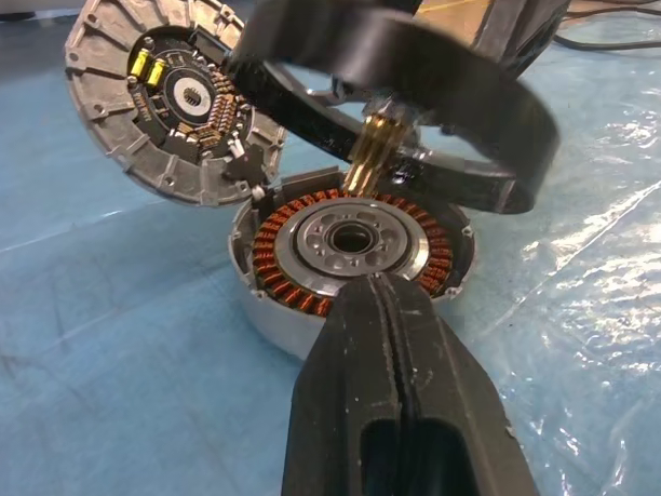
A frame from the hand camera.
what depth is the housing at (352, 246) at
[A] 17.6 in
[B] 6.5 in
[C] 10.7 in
B
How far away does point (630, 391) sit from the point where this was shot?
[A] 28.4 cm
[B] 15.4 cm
B
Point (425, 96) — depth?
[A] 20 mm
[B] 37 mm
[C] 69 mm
C
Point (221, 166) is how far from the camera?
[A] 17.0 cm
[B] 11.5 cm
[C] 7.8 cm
A
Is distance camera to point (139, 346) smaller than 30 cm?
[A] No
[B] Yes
B
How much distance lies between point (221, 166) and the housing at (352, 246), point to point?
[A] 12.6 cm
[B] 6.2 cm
B
